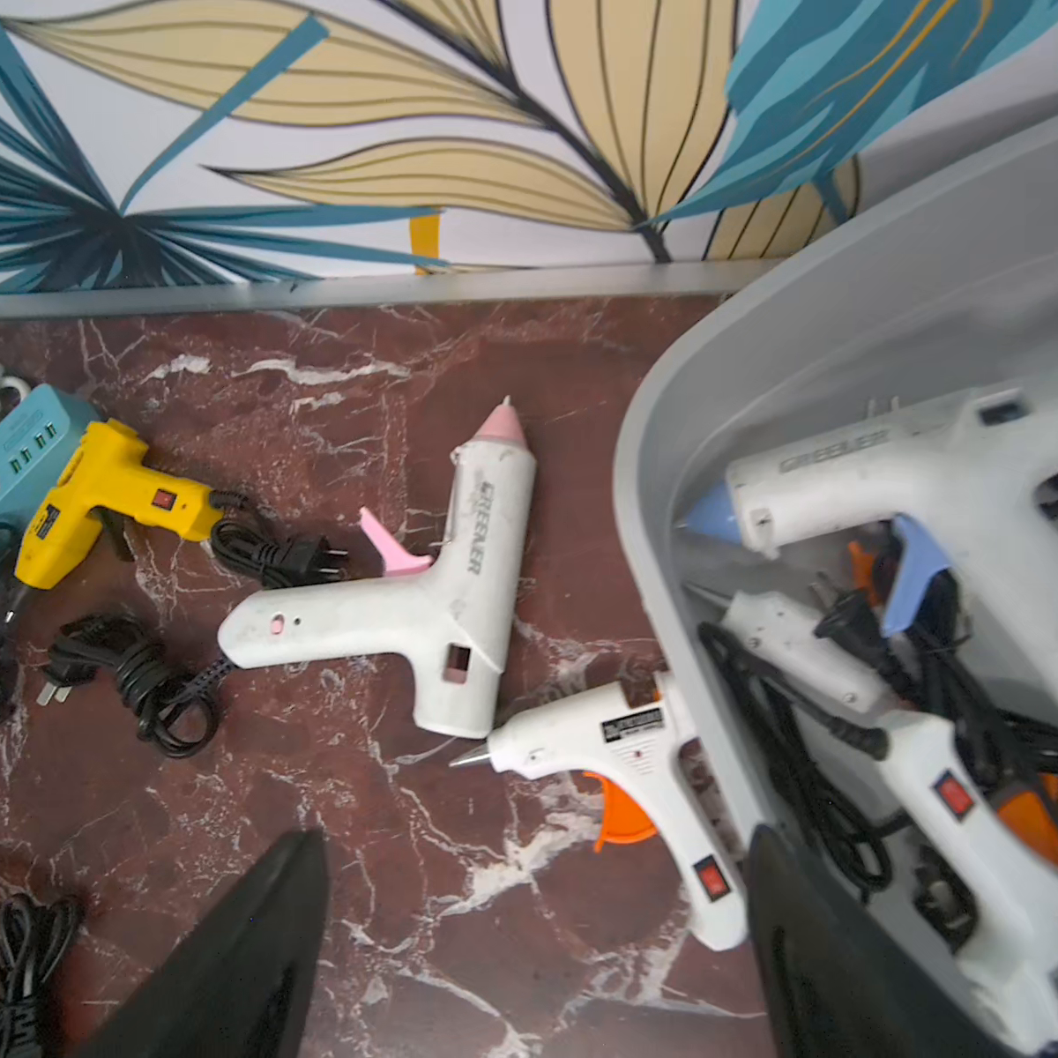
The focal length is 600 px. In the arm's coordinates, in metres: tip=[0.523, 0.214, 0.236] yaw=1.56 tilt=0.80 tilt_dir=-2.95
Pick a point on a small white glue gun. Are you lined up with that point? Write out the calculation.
Small white glue gun: at (614, 742)
Spot straight below the gripper: (616, 776)
Error right in the picture ≈ 0.000 m
Error up in the picture ≈ 0.014 m
Picture right, in the arm's axes = (cos(yaw), sin(yaw)) = (cos(1.56), sin(1.56)) = (0.011, 1.000)
Picture up, in the arm's axes = (-sin(yaw), cos(yaw)) = (-1.000, 0.011)
Move = error right × picture right + error up × picture up = 0.000 × (0.011, 1.000) + 0.014 × (-1.000, 0.011) = (-0.014, 0.000) m
New position = tip + move = (0.523, 0.214) + (-0.014, 0.000) = (0.509, 0.214) m
Length of the move = √((-0.014)² + 0.000²) = 0.014 m
Lined up (within 0.02 m)? 0.014 < 0.02, so yes
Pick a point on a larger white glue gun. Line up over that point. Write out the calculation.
Larger white glue gun: at (424, 597)
Spot straight below the gripper: (616, 776)
Error right in the picture ≈ -0.091 m
Error up in the picture ≈ 0.077 m
Picture right, in the arm's axes = (cos(yaw), sin(yaw)) = (cos(1.56), sin(1.56)) = (0.011, 1.000)
Picture up, in the arm's axes = (-sin(yaw), cos(yaw)) = (-1.000, 0.011)
Move = error right × picture right + error up × picture up = -0.091 × (0.011, 1.000) + 0.077 × (-1.000, 0.011) = (-0.078, -0.090) m
New position = tip + move = (0.523, 0.214) + (-0.078, -0.090) = (0.445, 0.124) m
Length of the move = √((-0.078)² + (-0.090)²) = 0.119 m
Lined up before the move (within 0.02 m)? 0.119 ≥ 0.02, so no
